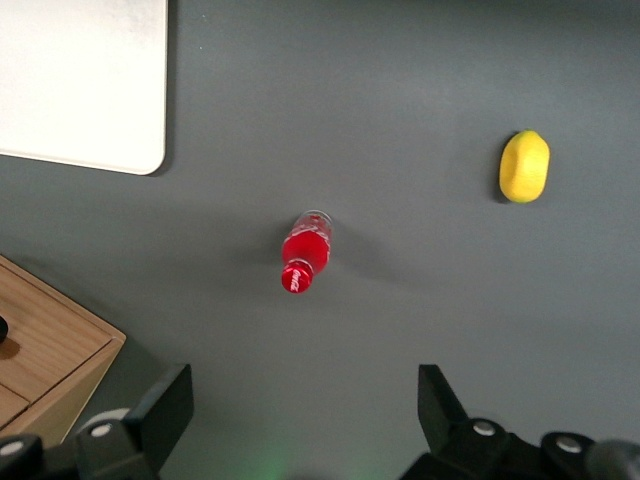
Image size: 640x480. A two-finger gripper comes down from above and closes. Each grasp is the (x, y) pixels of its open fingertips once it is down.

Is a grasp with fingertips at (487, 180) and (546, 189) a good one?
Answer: Yes

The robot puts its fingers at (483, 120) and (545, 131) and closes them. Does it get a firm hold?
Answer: No

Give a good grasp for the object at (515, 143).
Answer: [[491, 161], [551, 173]]

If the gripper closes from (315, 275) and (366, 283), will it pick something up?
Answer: No

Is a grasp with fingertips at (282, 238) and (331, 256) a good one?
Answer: No

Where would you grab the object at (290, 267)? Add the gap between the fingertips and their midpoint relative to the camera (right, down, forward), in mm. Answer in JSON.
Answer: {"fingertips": [[275, 260], [324, 276]], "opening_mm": 50, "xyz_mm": [-24, 27, 376]}

